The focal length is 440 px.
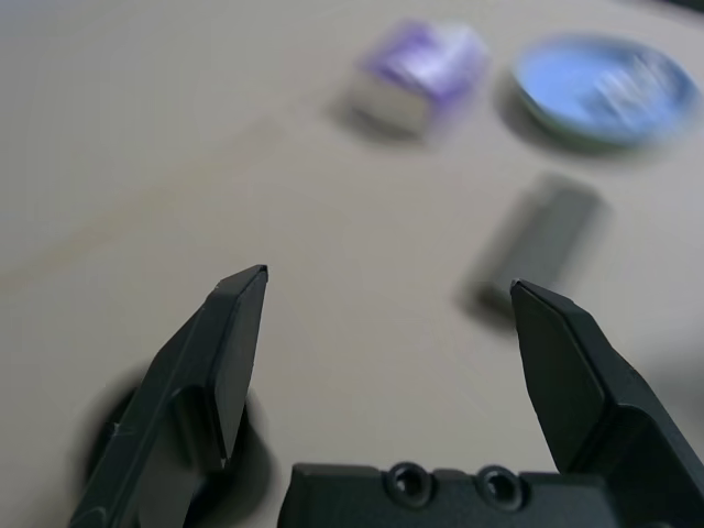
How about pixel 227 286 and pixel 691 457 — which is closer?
pixel 691 457

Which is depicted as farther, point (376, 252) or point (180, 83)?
point (180, 83)

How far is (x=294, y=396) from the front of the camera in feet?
1.07

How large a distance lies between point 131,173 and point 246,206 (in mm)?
147

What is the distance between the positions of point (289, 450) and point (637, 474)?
260 mm

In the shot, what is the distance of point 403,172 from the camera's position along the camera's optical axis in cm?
46.5

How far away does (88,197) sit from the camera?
0.46 meters

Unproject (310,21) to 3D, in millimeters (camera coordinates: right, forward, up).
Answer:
(-62, 651, 376)

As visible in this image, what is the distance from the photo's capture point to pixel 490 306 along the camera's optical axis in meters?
0.36

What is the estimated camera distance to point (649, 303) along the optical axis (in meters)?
0.36

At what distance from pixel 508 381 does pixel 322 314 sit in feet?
0.52

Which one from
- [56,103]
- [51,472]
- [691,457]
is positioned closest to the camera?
[691,457]

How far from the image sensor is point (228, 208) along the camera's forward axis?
43.7 cm

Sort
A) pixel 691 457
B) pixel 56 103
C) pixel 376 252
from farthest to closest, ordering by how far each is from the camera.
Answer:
pixel 56 103, pixel 376 252, pixel 691 457

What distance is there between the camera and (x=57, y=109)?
1.820 feet

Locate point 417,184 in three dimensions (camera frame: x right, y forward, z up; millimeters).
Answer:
(69, 453, 89)

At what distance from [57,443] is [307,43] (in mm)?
562

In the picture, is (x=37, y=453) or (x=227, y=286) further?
(x=37, y=453)

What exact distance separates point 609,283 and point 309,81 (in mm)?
424

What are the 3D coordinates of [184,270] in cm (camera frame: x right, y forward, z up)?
(-15.1, 39.1, -0.1)

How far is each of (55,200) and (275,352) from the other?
1.019 feet

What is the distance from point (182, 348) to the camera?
0.282 feet

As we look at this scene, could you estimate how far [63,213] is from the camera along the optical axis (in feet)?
1.46
